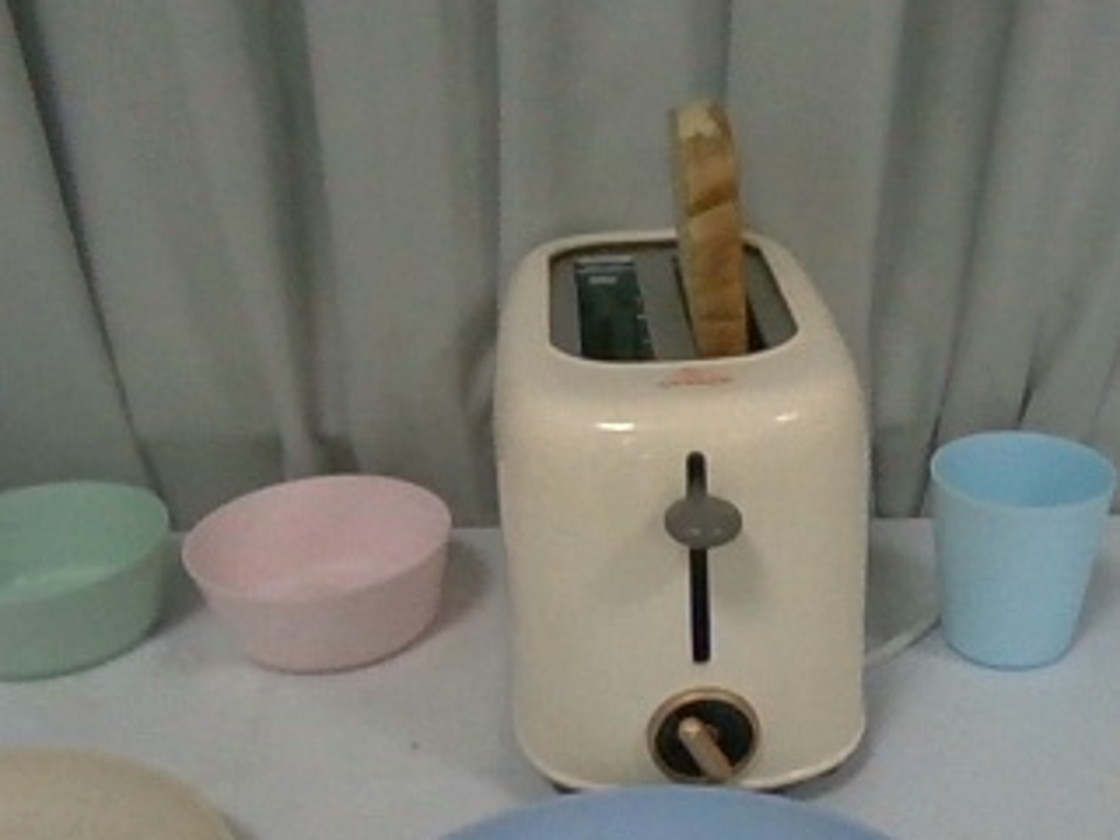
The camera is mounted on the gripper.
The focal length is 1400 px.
Input: Report the longest visible dimension of the light-blue cup at pixel (1009, 586).
Output: It comes to about 10.9 cm.
Input: Report the depth value at the light-blue cup at pixel (1009, 586).
Output: It's 59.3 cm away.
Input: From this vantage point, how far off is the pink bowl at pixel (302, 533)?
Output: It's roughly 68.4 cm from the lens.
Input: From this photo, how wide is the light-blue cup at pixel (1009, 586)?
Output: Around 6.7 cm across.
Input: The cream toaster at pixel (684, 495) is how far from the camera?
Output: That's 45.7 cm.
Input: depth of the green bowl at pixel (85, 540)
Output: Roughly 68.8 cm.
